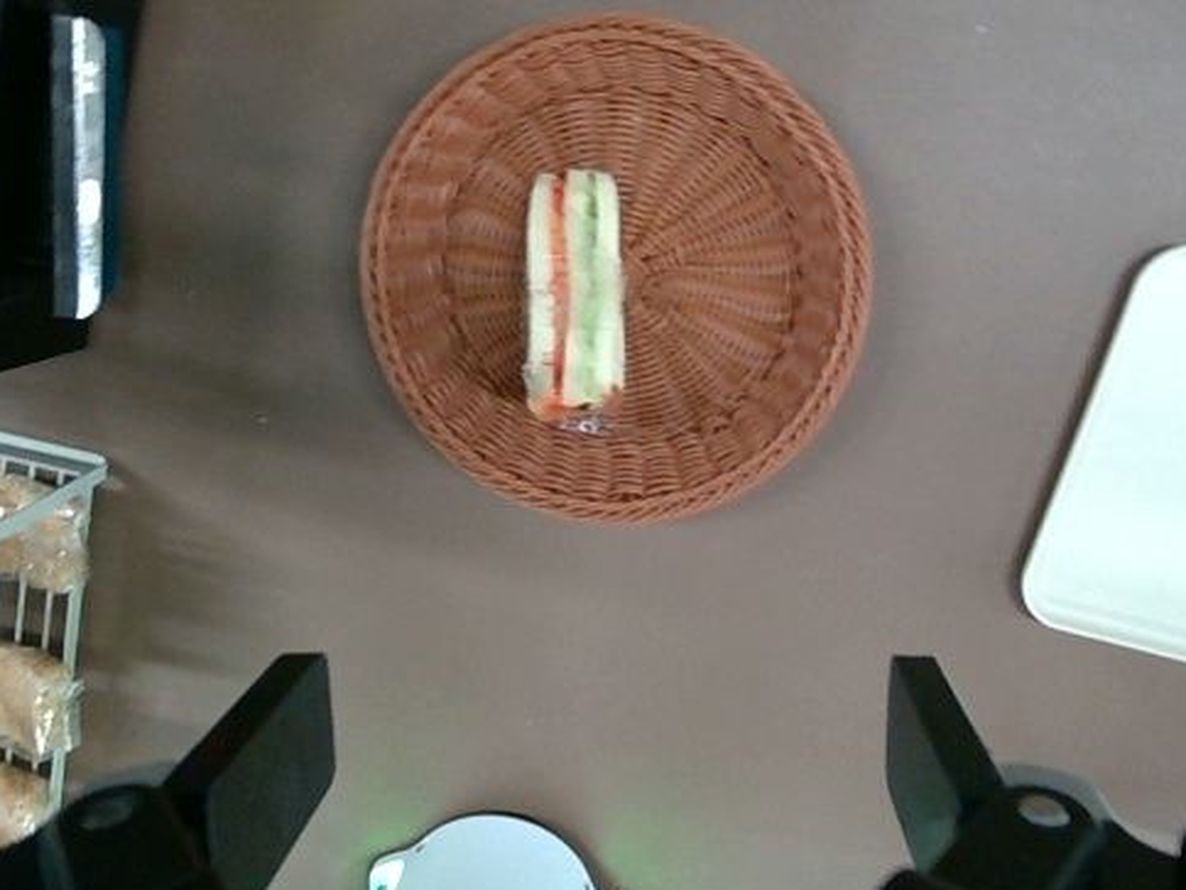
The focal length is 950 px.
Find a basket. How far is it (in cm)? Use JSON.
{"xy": [743, 216], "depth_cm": 57.4}
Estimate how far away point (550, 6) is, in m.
0.566
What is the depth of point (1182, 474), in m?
0.618
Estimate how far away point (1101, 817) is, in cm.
10.9
